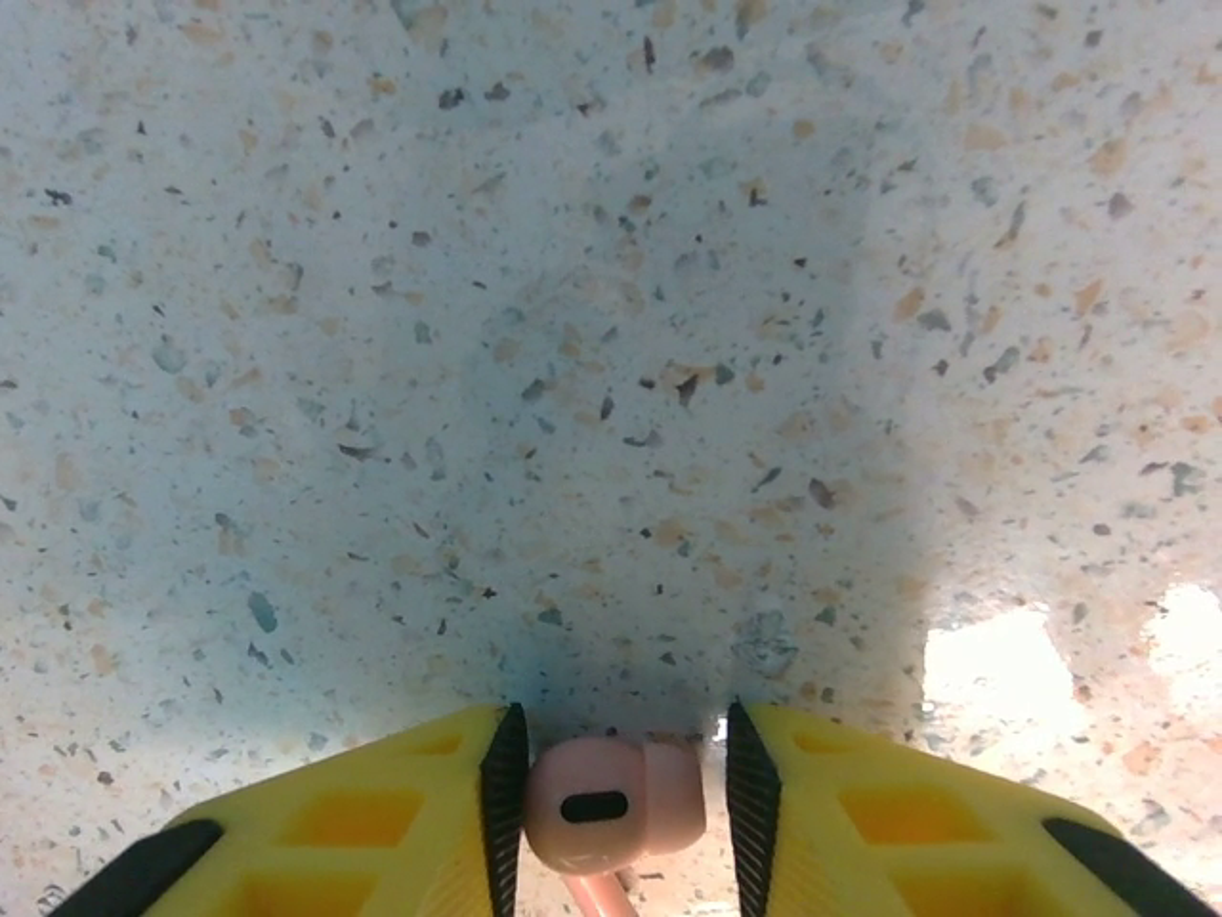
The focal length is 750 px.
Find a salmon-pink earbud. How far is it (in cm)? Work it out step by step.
Position in the image: (611, 805)
Edges: (526, 826), (703, 826)
Apparent size = 703 - 526 = 177 px
Real size ≈ 2.0 cm
Depth = focal length * real size / apparent size = 750 * 2.0 / 177 = 8.5 cm
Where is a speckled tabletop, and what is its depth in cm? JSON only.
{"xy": [575, 287], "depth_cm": 7.9}
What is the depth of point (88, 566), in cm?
9.8
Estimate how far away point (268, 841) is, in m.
0.061
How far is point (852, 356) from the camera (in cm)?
7.8
